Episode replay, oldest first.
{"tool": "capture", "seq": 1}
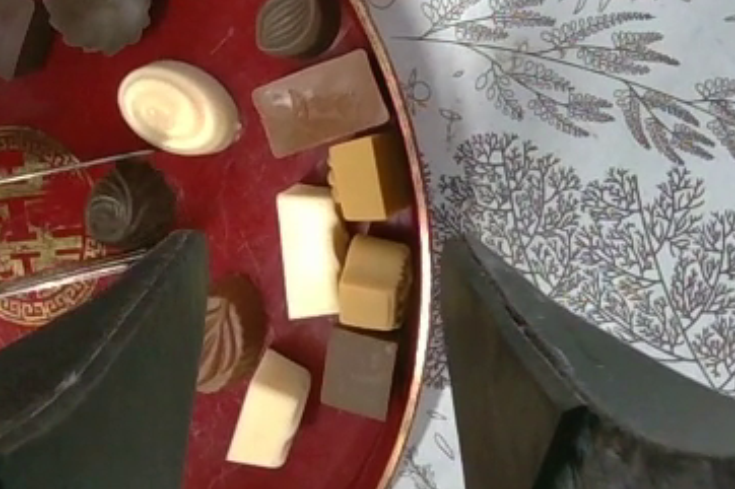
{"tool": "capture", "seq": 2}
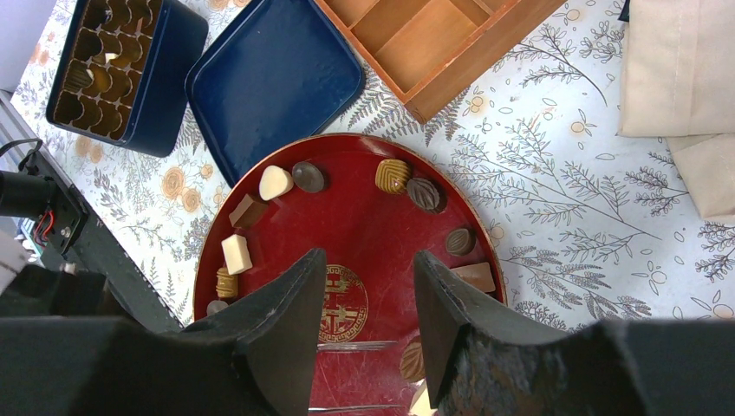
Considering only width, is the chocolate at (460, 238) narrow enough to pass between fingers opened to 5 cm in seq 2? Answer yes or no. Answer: yes
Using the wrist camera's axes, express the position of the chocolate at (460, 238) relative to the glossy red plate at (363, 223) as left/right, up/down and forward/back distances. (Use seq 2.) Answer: right by 7.5 cm / down by 1.0 cm / back by 4.9 cm
